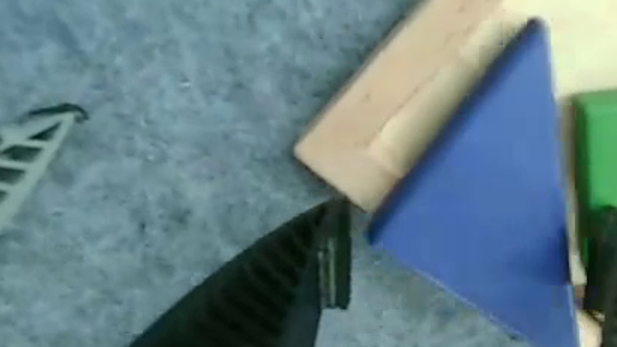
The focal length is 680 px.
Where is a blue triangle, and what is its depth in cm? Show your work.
Position in the image: (475, 220)
Opposite edges: (375, 214), (564, 197)
Apparent size = sqrt((564 - 375)^2 + (214 - 197)^2) = 190 px
True size ≈ 3.3 cm
Distance from the camera = focal length * true size / apparent size = 680 * 3.3 / 190 = 11.8 cm
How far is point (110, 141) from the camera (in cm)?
13.0
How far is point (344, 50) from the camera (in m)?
0.124
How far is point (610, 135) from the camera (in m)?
0.117
